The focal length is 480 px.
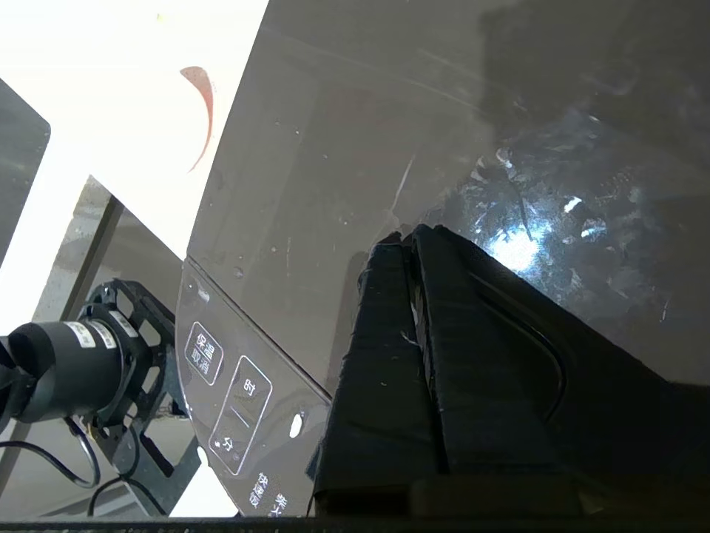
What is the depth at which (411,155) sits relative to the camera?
155 millimetres

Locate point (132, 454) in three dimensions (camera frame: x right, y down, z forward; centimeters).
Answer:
(-20.6, 17.5, 44.9)

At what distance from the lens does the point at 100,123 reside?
0.559m

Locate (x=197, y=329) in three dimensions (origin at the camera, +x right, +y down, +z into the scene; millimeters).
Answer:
(-67, 27, 208)

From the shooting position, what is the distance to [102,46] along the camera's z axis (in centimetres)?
56.1

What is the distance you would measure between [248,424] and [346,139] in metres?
0.115

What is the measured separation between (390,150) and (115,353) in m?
0.384

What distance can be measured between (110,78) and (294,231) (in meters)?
0.489

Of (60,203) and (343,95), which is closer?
(343,95)

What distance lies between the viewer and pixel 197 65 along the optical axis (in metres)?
0.480

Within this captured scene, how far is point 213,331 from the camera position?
0.203m

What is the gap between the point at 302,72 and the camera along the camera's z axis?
7.20 inches

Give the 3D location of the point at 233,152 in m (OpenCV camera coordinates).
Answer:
(-0.051, -0.048, 0.204)

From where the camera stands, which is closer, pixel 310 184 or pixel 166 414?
pixel 310 184

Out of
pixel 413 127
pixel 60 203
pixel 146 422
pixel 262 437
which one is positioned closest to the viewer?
pixel 413 127

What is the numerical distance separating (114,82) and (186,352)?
459 mm

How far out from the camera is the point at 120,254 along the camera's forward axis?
695mm

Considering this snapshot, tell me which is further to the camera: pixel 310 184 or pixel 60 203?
pixel 60 203

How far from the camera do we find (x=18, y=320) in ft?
2.096

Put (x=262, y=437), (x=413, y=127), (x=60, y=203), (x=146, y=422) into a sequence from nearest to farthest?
(x=413, y=127), (x=262, y=437), (x=146, y=422), (x=60, y=203)

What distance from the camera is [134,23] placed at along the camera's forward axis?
1.745ft

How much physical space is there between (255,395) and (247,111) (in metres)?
0.115

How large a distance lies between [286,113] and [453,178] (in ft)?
0.258
